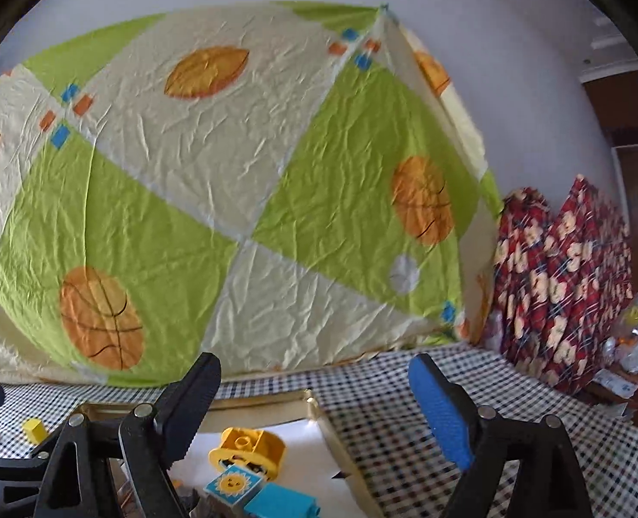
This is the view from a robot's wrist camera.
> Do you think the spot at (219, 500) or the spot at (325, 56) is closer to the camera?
The spot at (219, 500).
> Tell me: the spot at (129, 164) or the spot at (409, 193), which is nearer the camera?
The spot at (129, 164).
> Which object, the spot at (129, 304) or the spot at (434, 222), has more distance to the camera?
The spot at (434, 222).
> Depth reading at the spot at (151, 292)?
About 12 inches.
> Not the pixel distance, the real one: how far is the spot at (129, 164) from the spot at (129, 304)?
About 8 inches.
